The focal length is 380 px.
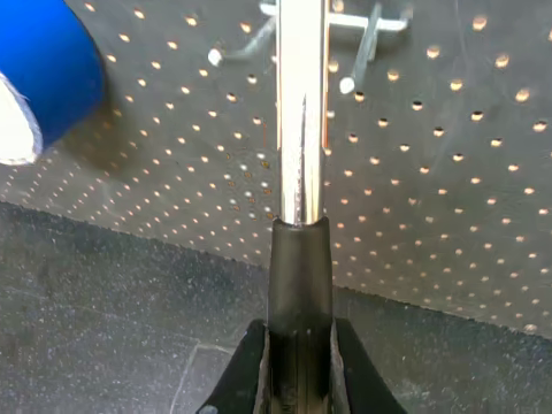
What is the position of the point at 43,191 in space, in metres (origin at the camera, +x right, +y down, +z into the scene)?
(-0.216, -0.014, 0.362)

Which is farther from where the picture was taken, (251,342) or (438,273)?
(438,273)

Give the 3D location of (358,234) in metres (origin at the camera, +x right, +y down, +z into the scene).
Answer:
(0.057, 0.019, 0.255)

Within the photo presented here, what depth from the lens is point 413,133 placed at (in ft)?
0.578

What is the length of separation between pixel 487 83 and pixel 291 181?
11.1 cm

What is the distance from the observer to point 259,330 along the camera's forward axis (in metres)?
0.090

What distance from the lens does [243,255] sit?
338 mm

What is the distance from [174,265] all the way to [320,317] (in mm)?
289

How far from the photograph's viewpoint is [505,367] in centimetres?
27.7

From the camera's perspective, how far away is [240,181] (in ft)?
0.826

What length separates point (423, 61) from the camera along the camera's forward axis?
147 mm

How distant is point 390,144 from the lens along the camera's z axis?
18.5 cm

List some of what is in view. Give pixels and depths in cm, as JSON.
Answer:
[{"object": "metal hooks", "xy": [366, 48], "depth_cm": 15.1}]

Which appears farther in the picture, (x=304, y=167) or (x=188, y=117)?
(x=188, y=117)

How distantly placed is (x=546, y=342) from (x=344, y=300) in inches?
6.37

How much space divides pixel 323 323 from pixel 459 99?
4.67 inches

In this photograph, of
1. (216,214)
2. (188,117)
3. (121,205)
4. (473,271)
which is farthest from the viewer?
(121,205)

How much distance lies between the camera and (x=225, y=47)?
0.570 ft
